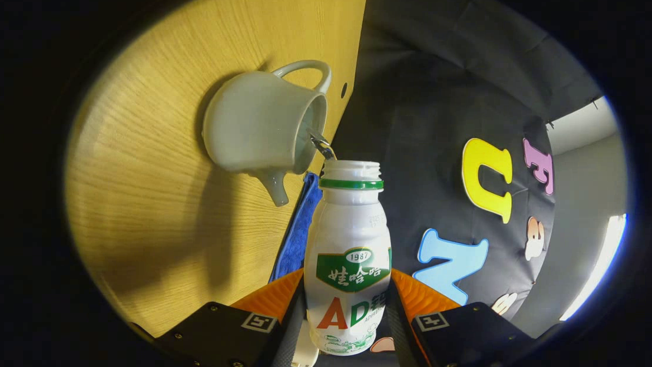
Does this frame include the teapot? yes
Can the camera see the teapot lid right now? no
